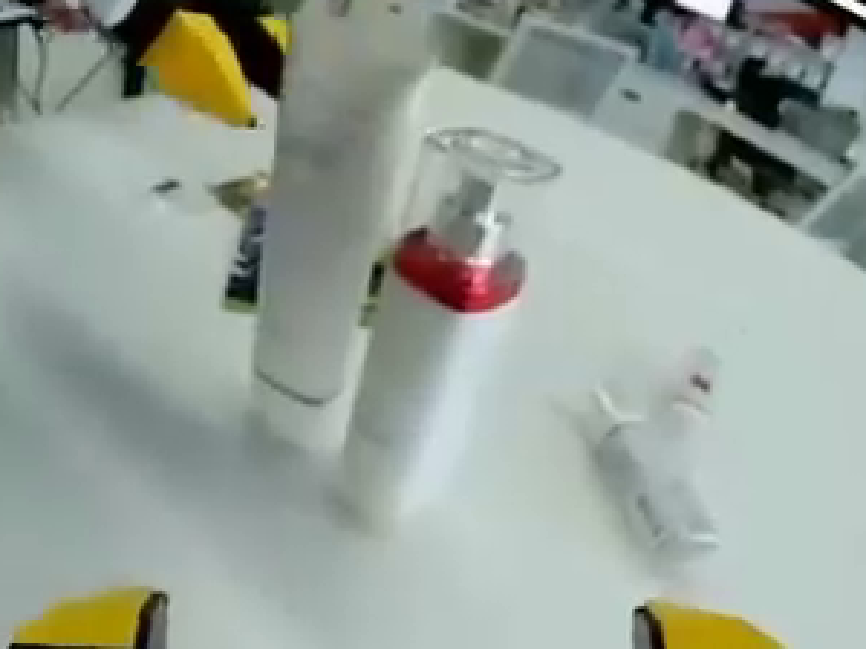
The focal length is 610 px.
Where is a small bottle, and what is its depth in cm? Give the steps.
Pixel: (454, 289)
Opposite edges: (380, 311), (496, 346)
Apparent size = sqrt((496 - 380)^2 + (346 - 311)^2) = 121 px
Physical size ≈ 4.1 cm
Depth = focal length * physical size / apparent size = 610 * 4.1 / 121 = 20.7 cm
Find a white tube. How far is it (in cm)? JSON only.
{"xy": [356, 50], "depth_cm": 19.2}
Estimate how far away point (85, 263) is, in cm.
36.5
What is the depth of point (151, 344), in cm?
32.0
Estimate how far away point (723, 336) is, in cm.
49.4
